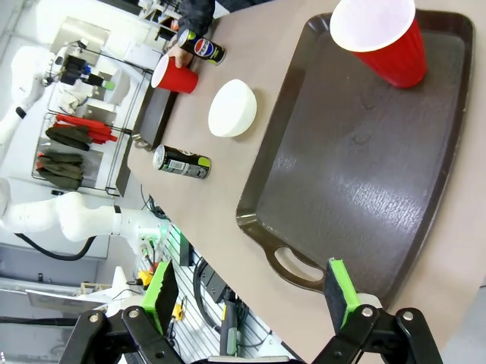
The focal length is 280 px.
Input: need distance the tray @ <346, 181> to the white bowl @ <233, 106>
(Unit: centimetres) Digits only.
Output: 24.8
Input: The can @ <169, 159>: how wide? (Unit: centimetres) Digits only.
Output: 4.8
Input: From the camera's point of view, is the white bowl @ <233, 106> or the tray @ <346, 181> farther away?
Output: white bowl
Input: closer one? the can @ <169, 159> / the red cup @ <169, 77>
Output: can
